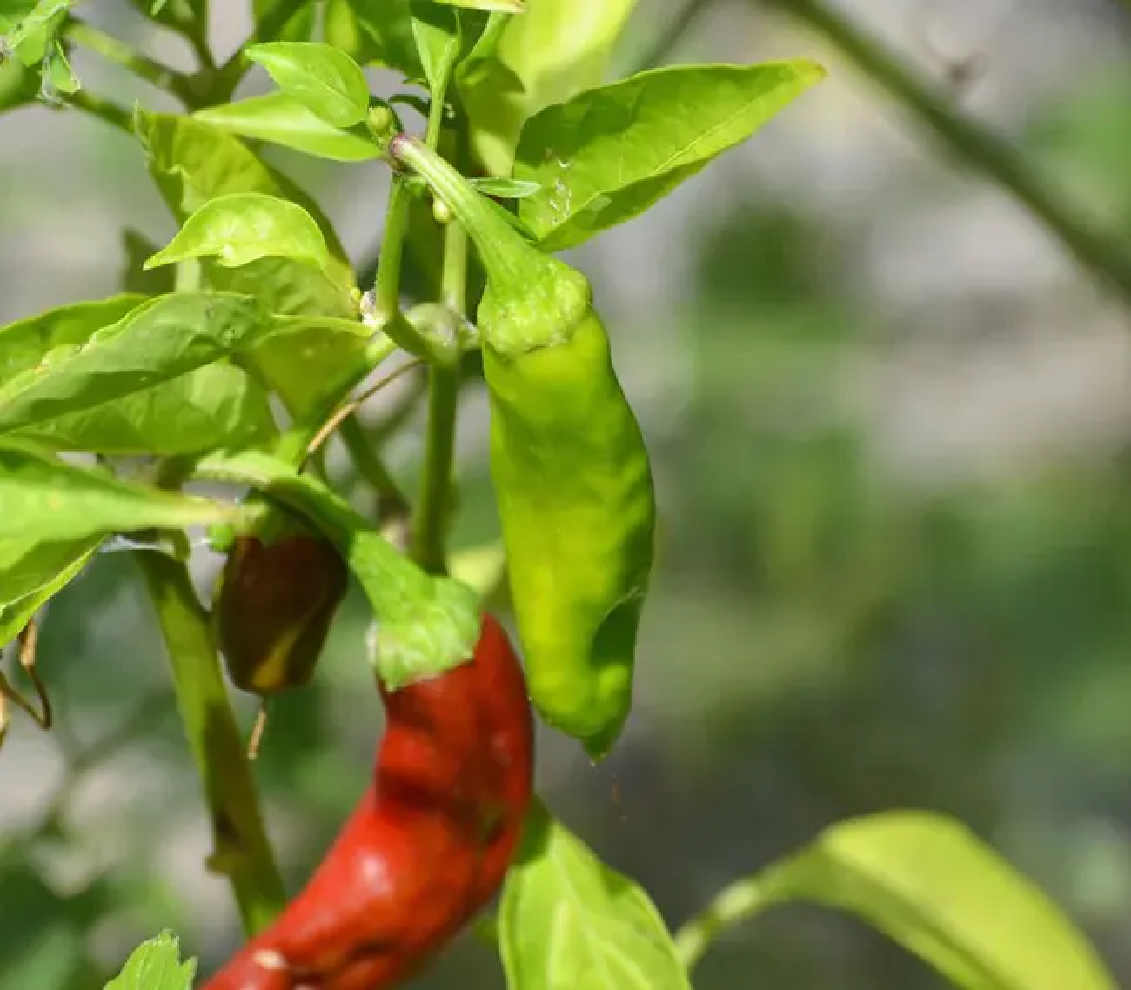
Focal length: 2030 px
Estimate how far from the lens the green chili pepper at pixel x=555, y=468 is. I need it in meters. approximately 0.262 meters
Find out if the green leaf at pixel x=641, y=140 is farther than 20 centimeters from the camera yes
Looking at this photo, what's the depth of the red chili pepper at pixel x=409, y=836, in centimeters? approximately 30.7 centimeters
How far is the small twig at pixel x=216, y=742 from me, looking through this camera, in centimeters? approximately 31.7 centimeters
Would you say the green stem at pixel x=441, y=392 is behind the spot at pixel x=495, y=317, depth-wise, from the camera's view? yes
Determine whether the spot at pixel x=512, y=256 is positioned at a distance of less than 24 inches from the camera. yes
